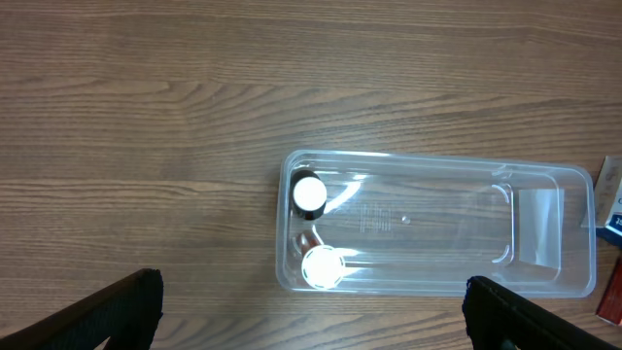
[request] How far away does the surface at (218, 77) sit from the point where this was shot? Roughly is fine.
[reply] 39 cm
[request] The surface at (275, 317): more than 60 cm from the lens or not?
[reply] no
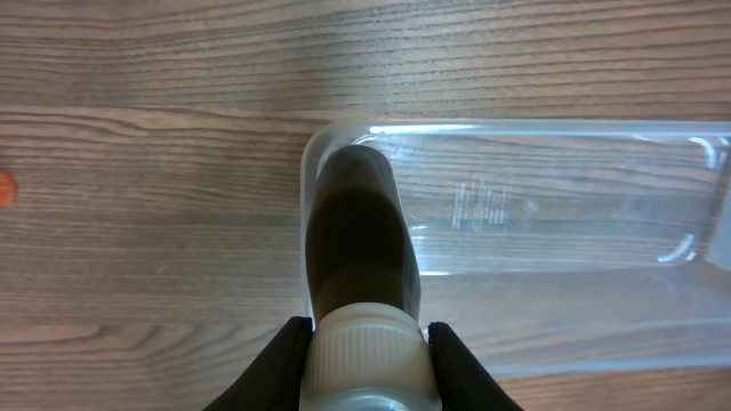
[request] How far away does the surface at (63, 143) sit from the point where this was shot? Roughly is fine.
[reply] 24 cm
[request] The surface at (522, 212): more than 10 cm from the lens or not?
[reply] yes
